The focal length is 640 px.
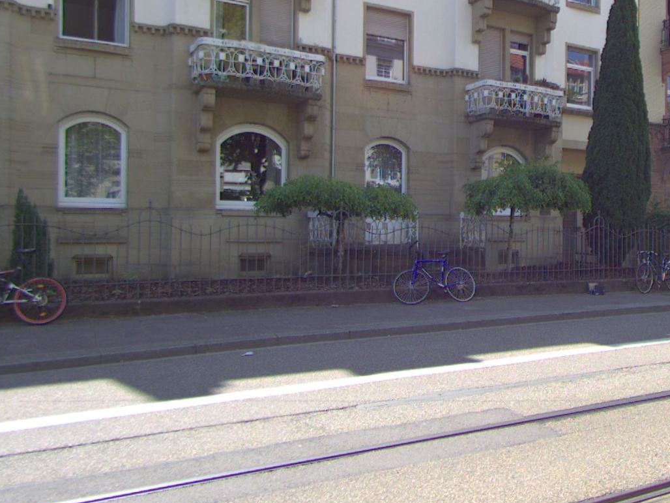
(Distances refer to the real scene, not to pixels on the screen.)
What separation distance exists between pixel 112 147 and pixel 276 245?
4.41m

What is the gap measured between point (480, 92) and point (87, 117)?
1054 cm

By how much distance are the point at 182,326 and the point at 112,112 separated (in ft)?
27.8

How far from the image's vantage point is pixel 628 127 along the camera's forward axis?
14344 millimetres

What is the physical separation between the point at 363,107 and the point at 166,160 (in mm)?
5430

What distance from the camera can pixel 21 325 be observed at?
9.26 meters

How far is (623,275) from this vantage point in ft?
45.6

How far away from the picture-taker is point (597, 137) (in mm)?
14671

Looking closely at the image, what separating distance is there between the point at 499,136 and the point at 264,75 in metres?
7.38

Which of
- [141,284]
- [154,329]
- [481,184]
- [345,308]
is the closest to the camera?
[154,329]

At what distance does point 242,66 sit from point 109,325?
795 centimetres

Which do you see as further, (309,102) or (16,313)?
(309,102)

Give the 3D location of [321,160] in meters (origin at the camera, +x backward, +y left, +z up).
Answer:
(-17.22, 0.32, 2.31)

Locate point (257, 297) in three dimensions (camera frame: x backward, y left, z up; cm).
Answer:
(-1084, 120, -71)

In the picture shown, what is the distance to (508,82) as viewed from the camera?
17.9 m

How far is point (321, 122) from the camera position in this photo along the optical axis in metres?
17.2

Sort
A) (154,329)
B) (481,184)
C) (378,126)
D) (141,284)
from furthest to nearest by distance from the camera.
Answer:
(378,126)
(481,184)
(141,284)
(154,329)

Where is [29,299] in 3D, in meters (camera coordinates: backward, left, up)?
(-9.55, 4.03, -0.59)

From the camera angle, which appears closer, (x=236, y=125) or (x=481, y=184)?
(x=481, y=184)

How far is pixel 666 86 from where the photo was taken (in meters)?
22.6

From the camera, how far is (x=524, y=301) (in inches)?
443

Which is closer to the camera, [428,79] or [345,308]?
[345,308]

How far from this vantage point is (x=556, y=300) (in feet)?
37.7
